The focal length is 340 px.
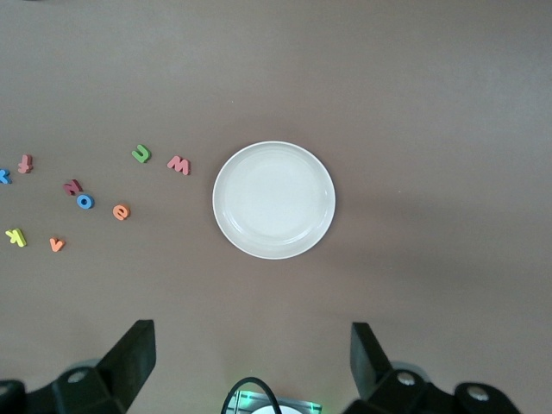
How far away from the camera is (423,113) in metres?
0.514

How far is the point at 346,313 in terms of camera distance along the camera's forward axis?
62.0 cm

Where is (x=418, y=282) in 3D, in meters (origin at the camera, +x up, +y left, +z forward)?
(-0.133, -0.251, 0.594)

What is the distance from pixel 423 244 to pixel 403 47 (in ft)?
1.048

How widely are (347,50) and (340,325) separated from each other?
0.475 m

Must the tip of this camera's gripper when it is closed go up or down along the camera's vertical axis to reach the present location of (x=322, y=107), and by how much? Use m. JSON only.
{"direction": "up", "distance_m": 0.217}

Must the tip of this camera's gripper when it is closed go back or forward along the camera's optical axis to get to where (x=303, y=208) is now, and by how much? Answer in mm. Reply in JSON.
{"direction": "forward", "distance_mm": 398}

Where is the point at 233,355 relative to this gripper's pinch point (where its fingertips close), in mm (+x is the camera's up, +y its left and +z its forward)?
(-233, 78, 496)

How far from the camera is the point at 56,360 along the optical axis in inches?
27.02

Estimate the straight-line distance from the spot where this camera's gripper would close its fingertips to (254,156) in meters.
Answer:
0.400

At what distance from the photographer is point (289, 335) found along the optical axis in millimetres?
640

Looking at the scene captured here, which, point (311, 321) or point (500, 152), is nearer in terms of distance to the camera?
point (500, 152)

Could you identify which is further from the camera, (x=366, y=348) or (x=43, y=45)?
(x=43, y=45)

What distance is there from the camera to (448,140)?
1.717 ft

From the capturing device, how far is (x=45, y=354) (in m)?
0.682

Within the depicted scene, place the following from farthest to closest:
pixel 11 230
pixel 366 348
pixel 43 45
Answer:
pixel 11 230 > pixel 43 45 > pixel 366 348

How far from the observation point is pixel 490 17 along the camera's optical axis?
47.2cm

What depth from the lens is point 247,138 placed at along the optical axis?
53.8 centimetres

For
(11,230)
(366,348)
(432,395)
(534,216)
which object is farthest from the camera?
(11,230)

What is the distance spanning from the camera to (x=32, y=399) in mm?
103

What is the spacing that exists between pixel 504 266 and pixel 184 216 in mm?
565

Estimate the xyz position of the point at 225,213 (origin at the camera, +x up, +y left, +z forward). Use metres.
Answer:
(-0.009, 0.089, 0.564)

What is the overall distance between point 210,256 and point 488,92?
523 mm

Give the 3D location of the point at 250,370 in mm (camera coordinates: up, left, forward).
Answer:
(-326, 56, 668)

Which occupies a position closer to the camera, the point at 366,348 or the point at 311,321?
the point at 366,348

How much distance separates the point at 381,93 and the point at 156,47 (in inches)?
13.80

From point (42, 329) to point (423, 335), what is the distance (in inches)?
29.42
